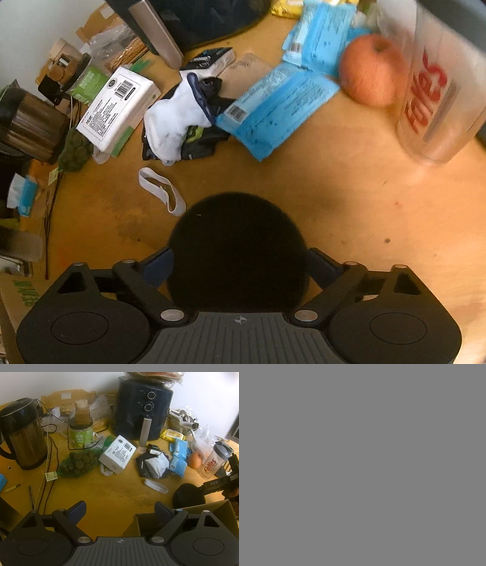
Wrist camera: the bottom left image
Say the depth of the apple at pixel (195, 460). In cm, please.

approximately 47.7 centimeters

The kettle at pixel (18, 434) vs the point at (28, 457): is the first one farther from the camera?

nope

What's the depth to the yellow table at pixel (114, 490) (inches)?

approximately 15.4 inches

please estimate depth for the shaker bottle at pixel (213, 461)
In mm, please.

approximately 401 millimeters

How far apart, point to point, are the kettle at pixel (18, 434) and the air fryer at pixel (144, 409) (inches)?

approximately 17.9 inches

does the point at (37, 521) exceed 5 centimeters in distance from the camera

yep

